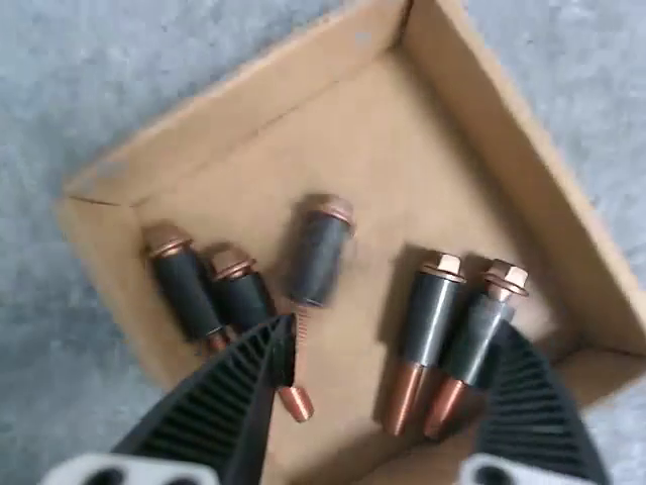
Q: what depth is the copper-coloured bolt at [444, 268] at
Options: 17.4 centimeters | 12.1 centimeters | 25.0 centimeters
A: 17.4 centimeters
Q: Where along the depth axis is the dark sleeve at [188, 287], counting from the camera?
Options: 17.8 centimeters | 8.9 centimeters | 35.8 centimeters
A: 17.8 centimeters
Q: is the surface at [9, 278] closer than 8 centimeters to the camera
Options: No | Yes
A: No
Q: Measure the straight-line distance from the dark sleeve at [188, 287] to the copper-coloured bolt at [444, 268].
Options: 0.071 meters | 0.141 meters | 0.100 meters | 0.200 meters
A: 0.100 meters
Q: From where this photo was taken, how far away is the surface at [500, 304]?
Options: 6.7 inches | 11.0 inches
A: 6.7 inches
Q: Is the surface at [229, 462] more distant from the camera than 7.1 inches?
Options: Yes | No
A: No
